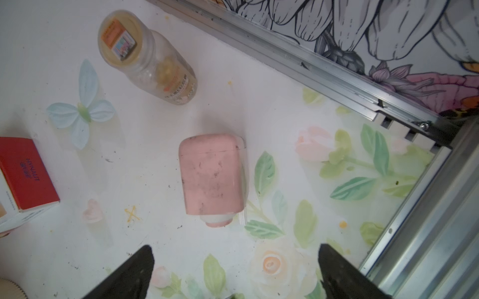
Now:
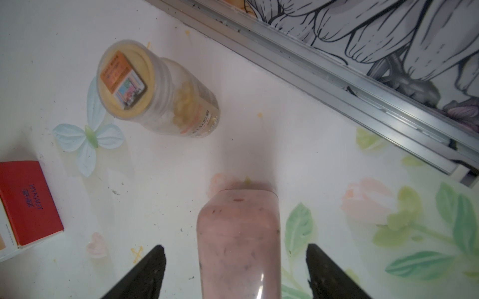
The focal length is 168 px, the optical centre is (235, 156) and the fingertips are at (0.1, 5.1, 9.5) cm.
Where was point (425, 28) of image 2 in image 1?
[338, 7]
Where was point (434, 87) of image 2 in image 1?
[358, 56]
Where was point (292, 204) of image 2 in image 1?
[258, 153]
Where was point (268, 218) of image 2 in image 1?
[230, 137]
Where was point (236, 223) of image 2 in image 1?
[207, 142]
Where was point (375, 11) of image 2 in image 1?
out of view
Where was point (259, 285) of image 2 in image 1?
[225, 186]
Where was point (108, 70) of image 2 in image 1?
[107, 32]
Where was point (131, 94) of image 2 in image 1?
[125, 48]
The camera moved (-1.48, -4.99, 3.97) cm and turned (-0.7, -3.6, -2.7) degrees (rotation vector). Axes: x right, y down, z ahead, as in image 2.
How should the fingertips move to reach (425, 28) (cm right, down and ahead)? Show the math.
Same point in image 1: (338, 7)
Lens distortion: small
With the camera's turn undone = (338, 7) rotated by (0.7, 3.6, 2.7) degrees = (362, 2)
Parallax in x = 362 - 425 = -63 px
Pixels from centre = 362 - 235 = 127 px
Depth = (focal length · move right - pixels from centre · move ahead) / parallax = (168 · (-1.48) - 127 · 3.97) / (-63) = (-248.64 - 504.19) / (-63) = -752.83 / (-63) = 11.9 cm
Right of the camera ≈ 13.5 cm
Down from the camera ≈ -8.4 cm
From the fingertips = (right, down, depth) - fingertips = (13.5, -8.4, 11.9) - (0.1, 5.1, 9.5) = (13.4, -13.5, 2.4) cm
Between the fingers? no
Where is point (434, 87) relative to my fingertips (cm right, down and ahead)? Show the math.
Same point in image 1: (358, 56)
Lens distortion: small
With the camera's turn undone = (358, 56) rotated by (0.7, 3.6, 2.7) degrees = (381, 54)
Parallax in x = 381 - 434 = -53 px
Pixels from centre = 381 - 235 = 146 px
Depth = (focal length · move right - pixels from centre · move ahead) / parallax = (168 · (-1.48) - 146 · 3.97) / (-53) = (-248.64 - 579.62) / (-53) = -828.26 / (-53) = 15.6 cm
Right of the camera ≈ 18.6 cm
Down from the camera ≈ -6.0 cm
From the fingertips = (right, down, depth) - fingertips = (18.6, -6.0, 15.6) - (0.1, 5.1, 9.5) = (18.5, -11.1, 6.1) cm
Between the fingers? no
